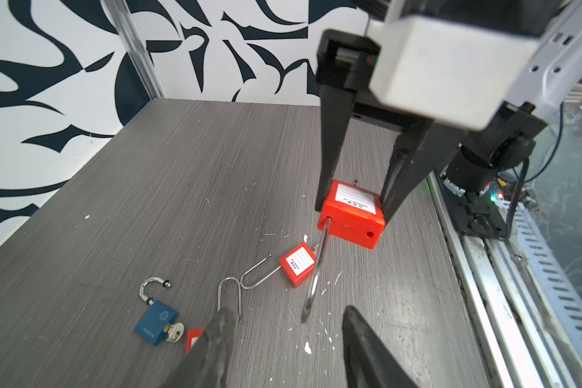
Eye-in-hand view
[request] How wide is the red padlock @ 352,206, so I know how far to open the claw?
[reply] 3.8 cm
[request] The red padlock @ 352,206 vs the lock @ 158,327, which is nearer the lens?
[reply] the red padlock
